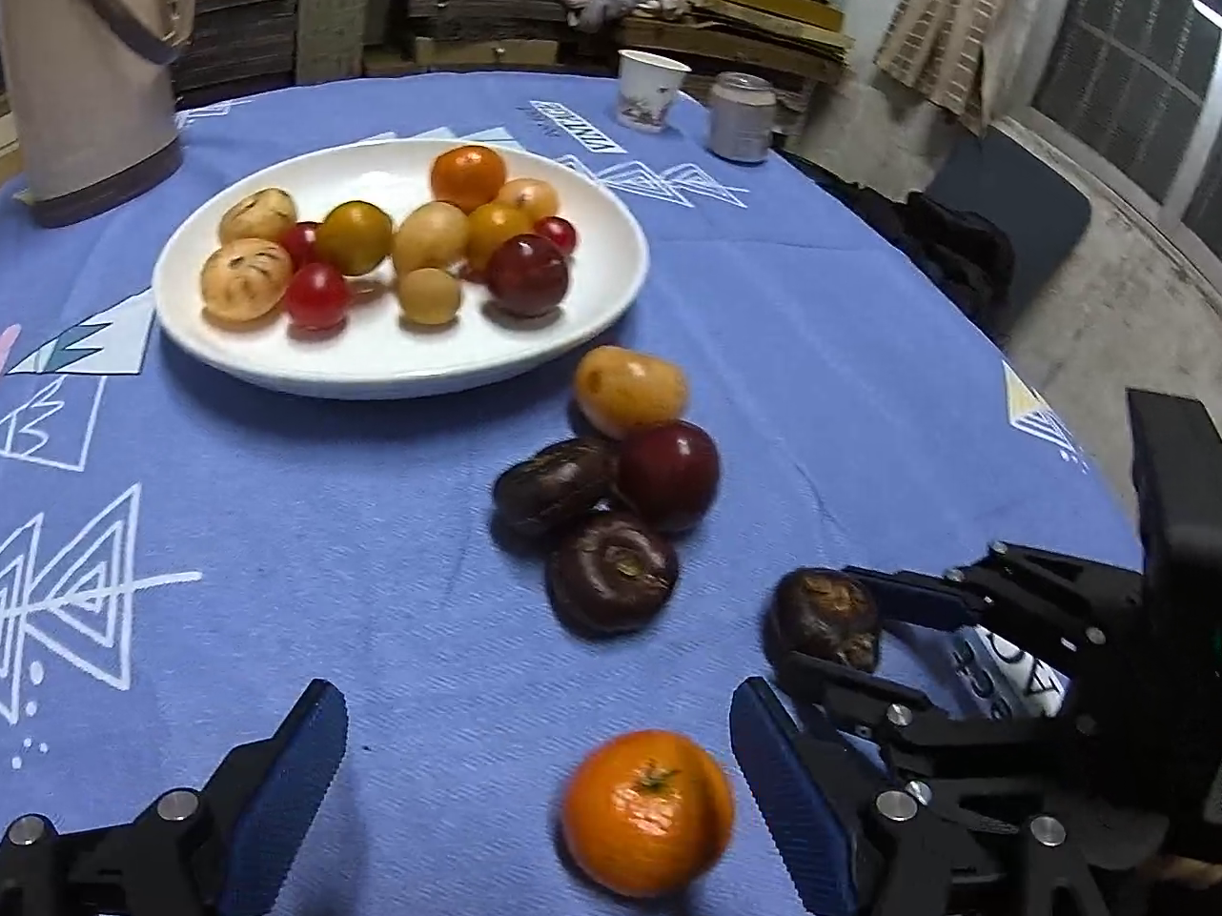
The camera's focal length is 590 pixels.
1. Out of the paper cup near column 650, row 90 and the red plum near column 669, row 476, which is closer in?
The red plum.
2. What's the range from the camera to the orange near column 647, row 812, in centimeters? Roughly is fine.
13 centimeters.
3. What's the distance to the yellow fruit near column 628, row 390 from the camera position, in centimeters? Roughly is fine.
22 centimeters.
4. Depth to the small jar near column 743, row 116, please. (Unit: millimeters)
444 millimeters.
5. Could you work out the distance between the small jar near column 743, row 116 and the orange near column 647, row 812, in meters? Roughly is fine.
0.59 meters.
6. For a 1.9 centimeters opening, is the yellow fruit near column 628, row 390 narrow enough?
Nope.
